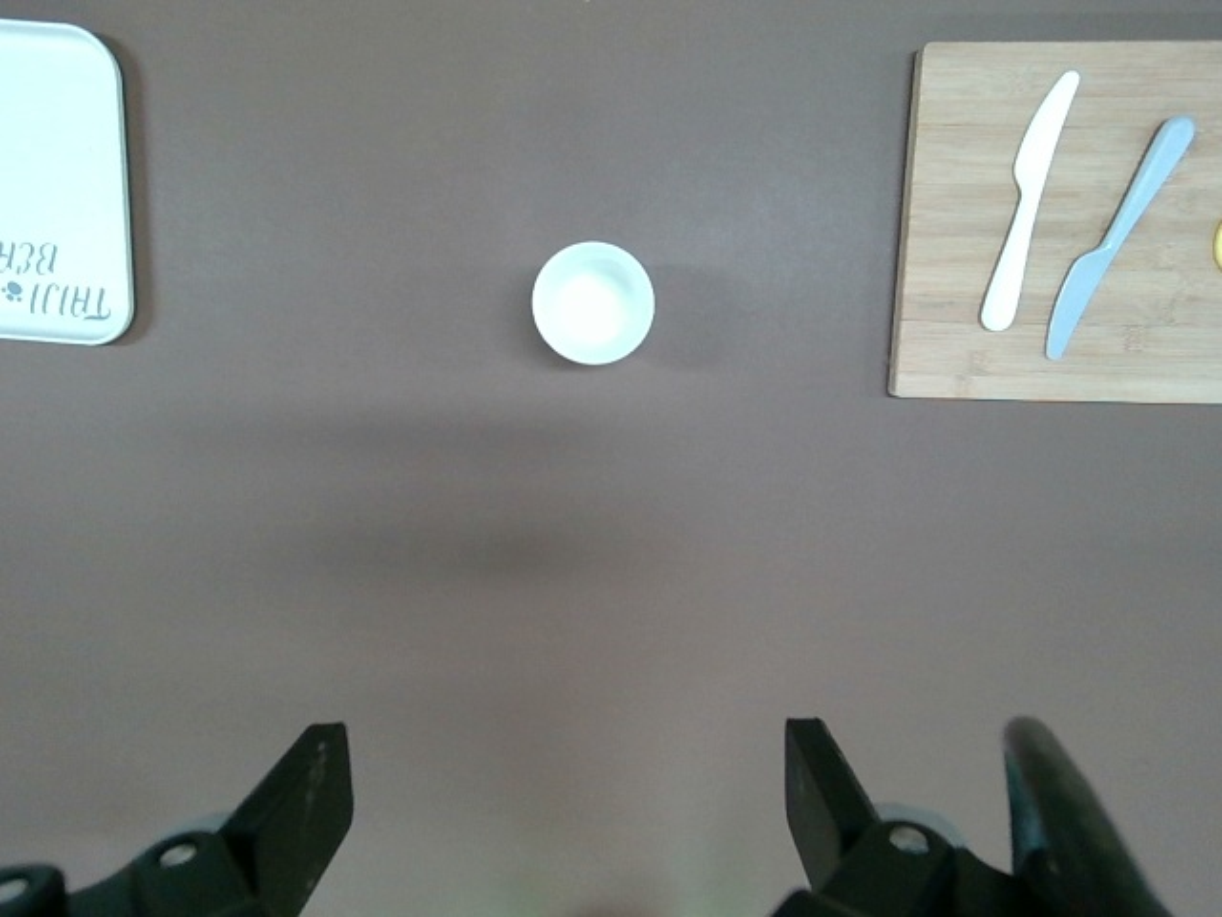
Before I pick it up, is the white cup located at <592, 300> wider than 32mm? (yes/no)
yes

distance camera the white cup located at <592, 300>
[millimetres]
It's about 475mm away.

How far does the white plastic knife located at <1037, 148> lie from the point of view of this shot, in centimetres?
I'd estimate 49.6cm.

